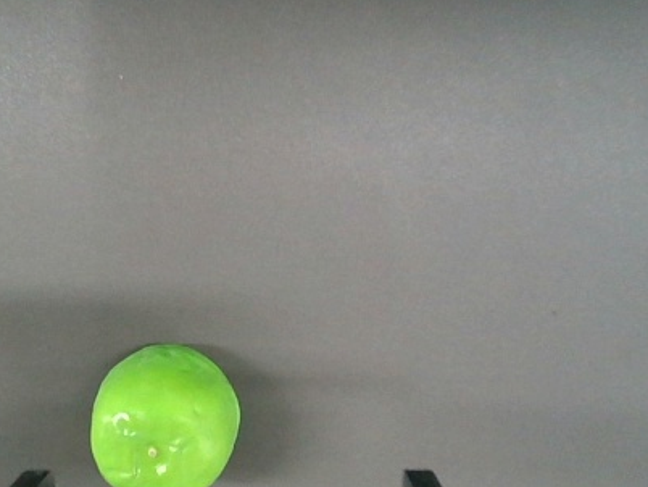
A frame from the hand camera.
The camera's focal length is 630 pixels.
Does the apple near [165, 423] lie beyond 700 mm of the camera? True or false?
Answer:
false
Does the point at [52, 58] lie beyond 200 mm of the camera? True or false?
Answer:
true
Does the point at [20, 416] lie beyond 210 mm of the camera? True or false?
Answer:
true
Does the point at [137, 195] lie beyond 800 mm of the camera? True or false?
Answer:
false
